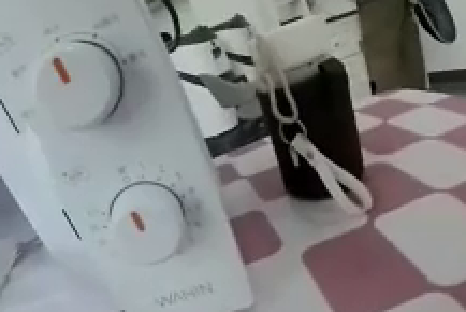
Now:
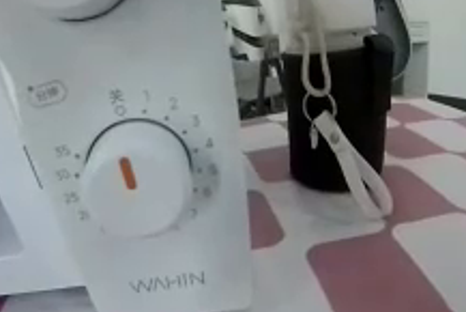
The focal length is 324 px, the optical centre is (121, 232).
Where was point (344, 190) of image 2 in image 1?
[328, 196]
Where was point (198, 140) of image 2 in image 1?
[183, 189]
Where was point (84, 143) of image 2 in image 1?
[106, 204]
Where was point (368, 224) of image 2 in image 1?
[352, 221]
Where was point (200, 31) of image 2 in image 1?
[170, 116]
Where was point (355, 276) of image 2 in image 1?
[342, 266]
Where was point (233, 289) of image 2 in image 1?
[235, 292]
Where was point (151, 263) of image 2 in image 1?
[168, 281]
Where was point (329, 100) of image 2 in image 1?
[299, 124]
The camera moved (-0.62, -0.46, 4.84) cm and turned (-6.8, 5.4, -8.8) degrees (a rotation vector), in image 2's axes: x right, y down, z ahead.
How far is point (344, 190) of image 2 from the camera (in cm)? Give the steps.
In image 1: (328, 196)
Lens distortion: too large to triangulate
Estimated depth ≈ 21.7 cm
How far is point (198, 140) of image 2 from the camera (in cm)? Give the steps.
In image 1: (183, 189)
Lens distortion: small
With the camera's turn undone = (183, 189) rotated by (6.8, -5.4, 8.8) degrees = (162, 158)
Shift in x = 162 - 198 = -36 px
Pixels from centre = 162 - 121 = 41 px
Depth = (focal length · move right - pixels from centre · move ahead) / shift = (324 · (-0.62) - 41 · 4.84) / (-36) = (-200.88 - 198.44) / (-36) = -399.32 / (-36) = 11.1 cm
